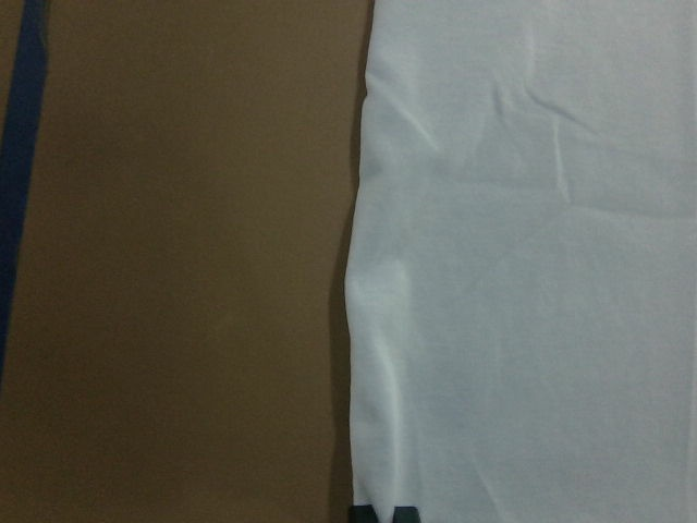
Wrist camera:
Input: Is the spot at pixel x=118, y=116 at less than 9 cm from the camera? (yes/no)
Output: No
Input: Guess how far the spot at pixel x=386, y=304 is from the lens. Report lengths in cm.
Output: 17.4 cm
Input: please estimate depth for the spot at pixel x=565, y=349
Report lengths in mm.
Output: 184 mm
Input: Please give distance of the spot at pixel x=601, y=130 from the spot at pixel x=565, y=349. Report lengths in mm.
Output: 87 mm
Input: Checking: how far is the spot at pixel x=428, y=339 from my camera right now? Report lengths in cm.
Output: 17.6 cm
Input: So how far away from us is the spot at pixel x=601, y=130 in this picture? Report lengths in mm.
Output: 198 mm
